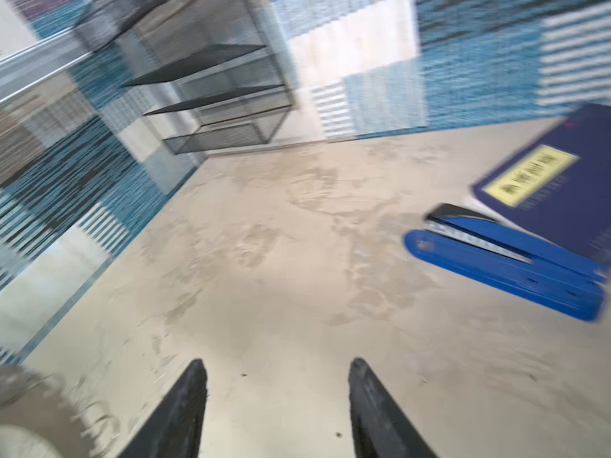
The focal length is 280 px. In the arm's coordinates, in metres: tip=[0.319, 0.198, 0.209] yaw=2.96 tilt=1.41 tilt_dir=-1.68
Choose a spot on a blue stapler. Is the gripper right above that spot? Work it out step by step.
Blue stapler: at (463, 241)
Going straight down, the gripper lands: below the image
Gap right in the image ≈ 0.130 m
Gap up in the image ≈ 0.165 m
Image right, in the arm's axes = (cos(yaw), sin(yaw)) = (cos(2.96), sin(2.96)) = (-0.984, 0.181)
Image up, in the arm's axes = (-sin(yaw), cos(yaw)) = (-0.181, -0.984)
Move = gap right × image right + gap up × image up = 0.130 × (-0.984, 0.181) + 0.165 × (-0.181, -0.984) = (-0.158, -0.139) m
Goal = tip + move = (0.319, 0.198) + (-0.158, -0.139) = (0.161, 0.059) m
Distance to move = √((-0.158)² + (-0.139)²) = 0.210 m
Lined up (within 0.02 m)? 0.210 ≥ 0.02, so no
